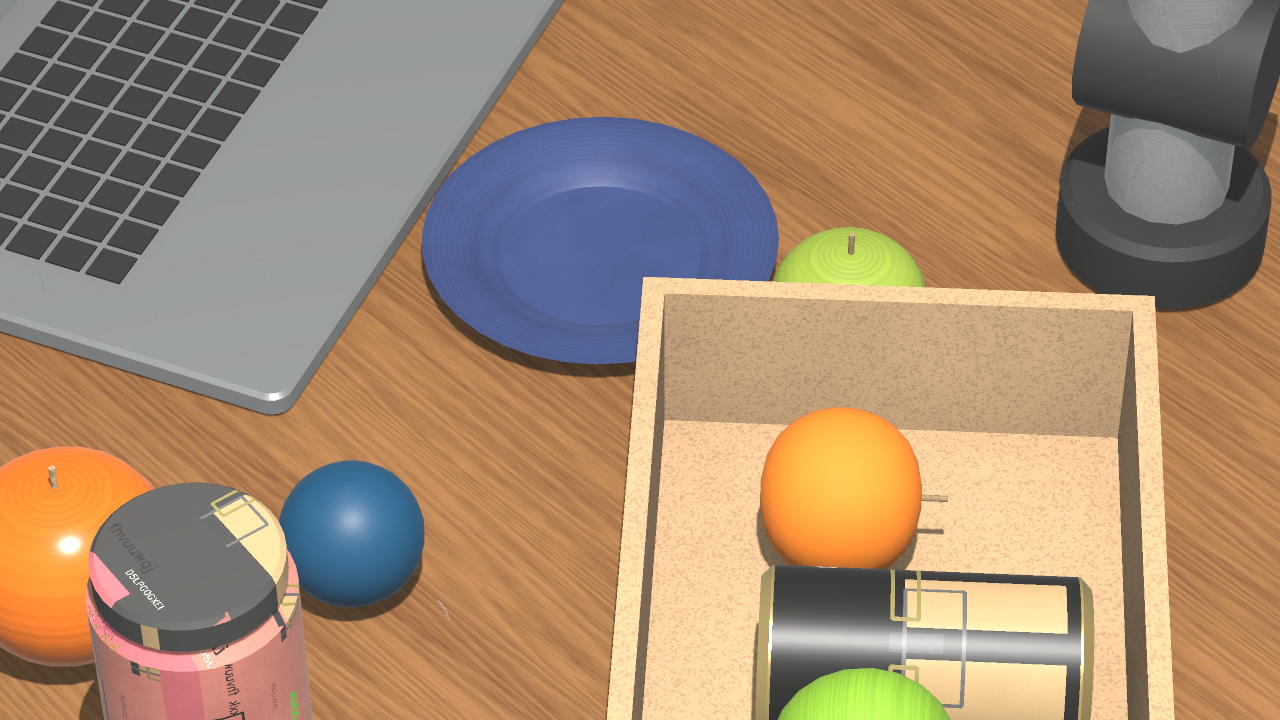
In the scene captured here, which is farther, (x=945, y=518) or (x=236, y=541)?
(x=945, y=518)

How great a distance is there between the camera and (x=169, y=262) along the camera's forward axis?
64.79 inches

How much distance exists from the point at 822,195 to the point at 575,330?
13.8 centimetres

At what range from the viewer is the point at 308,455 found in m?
1.585

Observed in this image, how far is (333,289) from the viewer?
163.4 cm

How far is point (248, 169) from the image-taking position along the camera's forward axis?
5.529 feet

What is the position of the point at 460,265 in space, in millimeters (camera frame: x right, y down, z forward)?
(-75, -39, 1644)

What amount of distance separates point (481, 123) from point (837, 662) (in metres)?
0.387

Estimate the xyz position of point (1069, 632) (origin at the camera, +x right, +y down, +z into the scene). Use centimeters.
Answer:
(15.6, 9.9, 142.9)

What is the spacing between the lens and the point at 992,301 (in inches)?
60.54

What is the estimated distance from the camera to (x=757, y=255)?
1645 mm

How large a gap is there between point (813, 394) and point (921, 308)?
0.214 feet

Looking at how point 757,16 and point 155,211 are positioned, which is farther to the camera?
point 757,16

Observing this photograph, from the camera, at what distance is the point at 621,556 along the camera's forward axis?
1.446 m

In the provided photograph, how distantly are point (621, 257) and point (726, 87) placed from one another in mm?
121

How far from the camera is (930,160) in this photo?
5.594ft

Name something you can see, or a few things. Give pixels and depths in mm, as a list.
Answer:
- ball [353,533]: 1488 mm
- plate [590,232]: 1669 mm

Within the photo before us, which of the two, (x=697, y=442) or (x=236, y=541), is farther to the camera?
(x=697, y=442)
